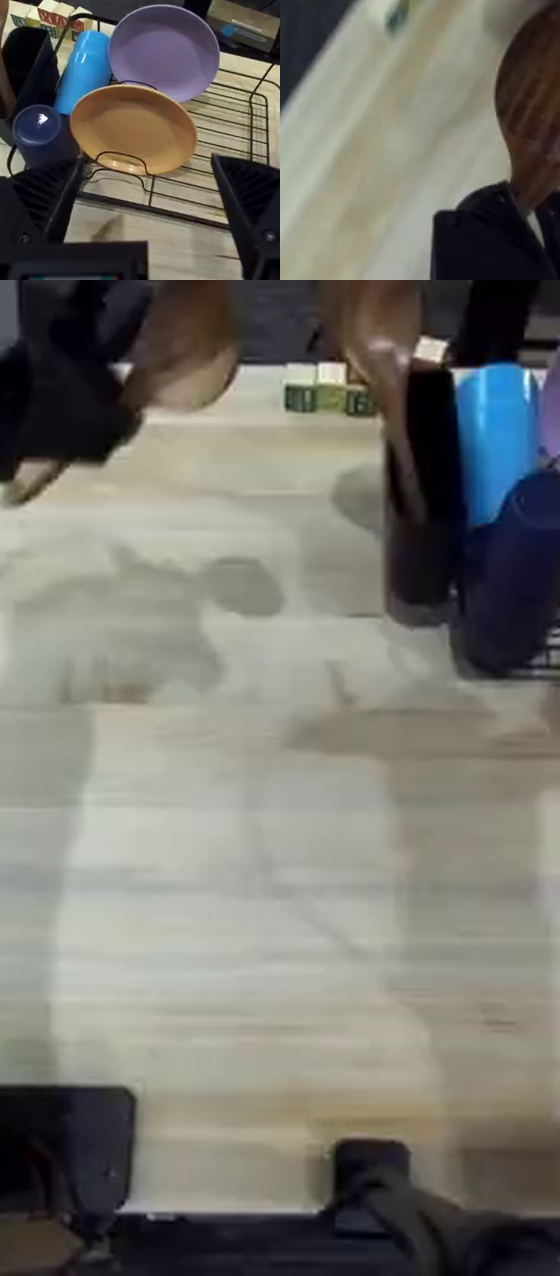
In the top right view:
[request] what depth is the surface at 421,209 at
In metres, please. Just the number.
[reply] 0.425
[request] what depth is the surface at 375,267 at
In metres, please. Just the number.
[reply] 0.421
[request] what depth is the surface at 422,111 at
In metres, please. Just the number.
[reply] 0.455
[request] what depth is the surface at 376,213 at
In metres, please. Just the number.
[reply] 0.438
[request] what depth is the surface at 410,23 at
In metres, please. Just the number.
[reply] 0.489
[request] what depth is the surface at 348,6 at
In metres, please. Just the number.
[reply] 1.640
